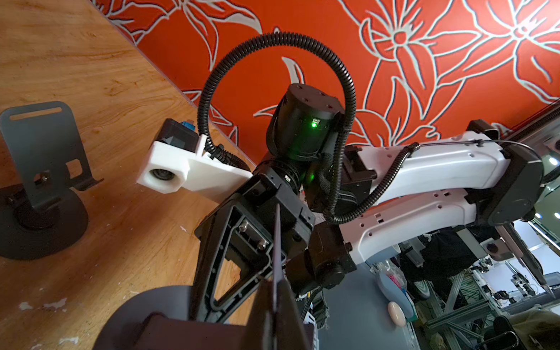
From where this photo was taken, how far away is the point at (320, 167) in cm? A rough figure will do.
27
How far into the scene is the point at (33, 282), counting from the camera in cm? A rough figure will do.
22
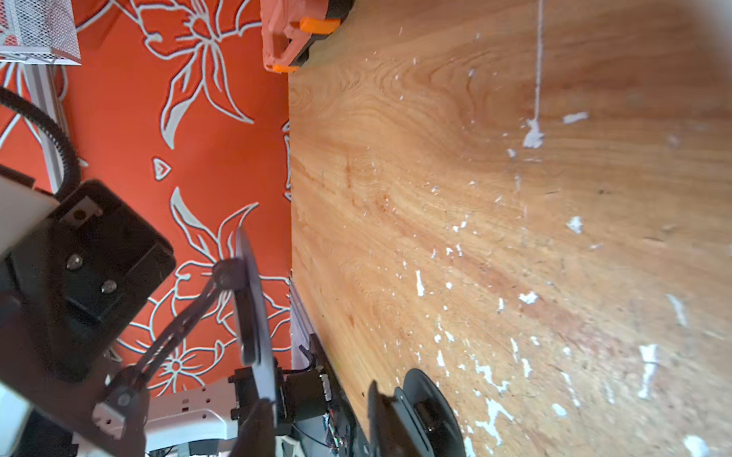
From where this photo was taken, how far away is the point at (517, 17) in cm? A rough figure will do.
18
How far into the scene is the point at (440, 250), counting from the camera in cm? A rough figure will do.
26
